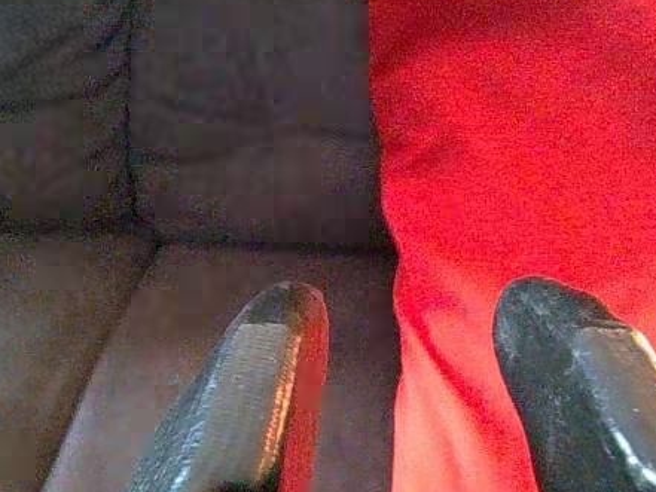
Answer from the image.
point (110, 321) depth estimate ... 55.8 cm
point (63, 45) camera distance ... 60.4 cm
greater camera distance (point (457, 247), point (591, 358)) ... Point (457, 247)
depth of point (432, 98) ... 52.4 cm
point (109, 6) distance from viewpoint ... 59.7 cm
